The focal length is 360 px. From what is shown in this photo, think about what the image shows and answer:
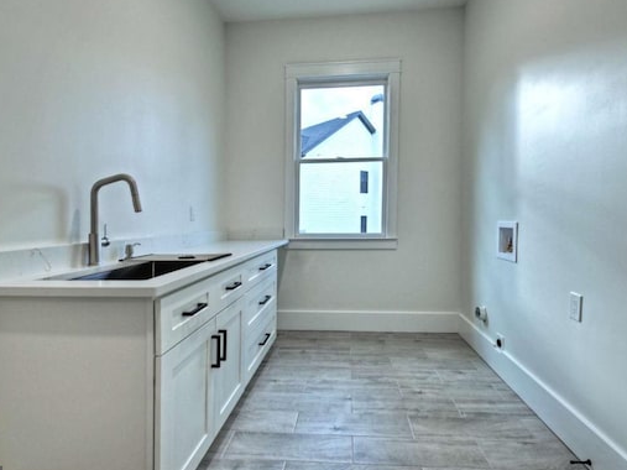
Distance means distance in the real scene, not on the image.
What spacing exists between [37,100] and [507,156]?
2.49 metres

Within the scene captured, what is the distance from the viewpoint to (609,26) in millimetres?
1388

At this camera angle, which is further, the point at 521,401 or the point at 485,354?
the point at 485,354

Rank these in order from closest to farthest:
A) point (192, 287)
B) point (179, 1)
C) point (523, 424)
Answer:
1. point (192, 287)
2. point (523, 424)
3. point (179, 1)

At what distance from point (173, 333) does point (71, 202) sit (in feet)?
2.73

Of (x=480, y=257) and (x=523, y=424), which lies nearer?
(x=523, y=424)

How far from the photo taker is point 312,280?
3.38m

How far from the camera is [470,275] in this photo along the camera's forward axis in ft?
9.86

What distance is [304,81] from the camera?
3.34m

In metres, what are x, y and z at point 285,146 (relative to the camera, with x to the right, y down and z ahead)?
(-0.27, -0.84, 3.36)

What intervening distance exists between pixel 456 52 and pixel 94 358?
347 centimetres

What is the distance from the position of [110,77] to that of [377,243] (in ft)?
7.78

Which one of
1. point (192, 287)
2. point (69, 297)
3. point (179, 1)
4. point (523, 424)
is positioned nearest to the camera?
point (69, 297)

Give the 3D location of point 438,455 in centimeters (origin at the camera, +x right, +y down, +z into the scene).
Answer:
(56, 98, 159)

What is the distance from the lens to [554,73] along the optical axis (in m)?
1.77

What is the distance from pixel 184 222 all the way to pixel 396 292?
6.38ft

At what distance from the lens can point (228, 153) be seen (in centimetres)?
342

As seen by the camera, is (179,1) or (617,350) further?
(179,1)

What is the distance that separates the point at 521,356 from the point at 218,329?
5.83 feet

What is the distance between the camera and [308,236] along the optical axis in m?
3.37

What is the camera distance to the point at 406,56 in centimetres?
319

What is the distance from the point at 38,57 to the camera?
1359mm

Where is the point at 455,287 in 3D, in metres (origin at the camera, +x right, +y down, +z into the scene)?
(1.30, 0.48, 3.25)
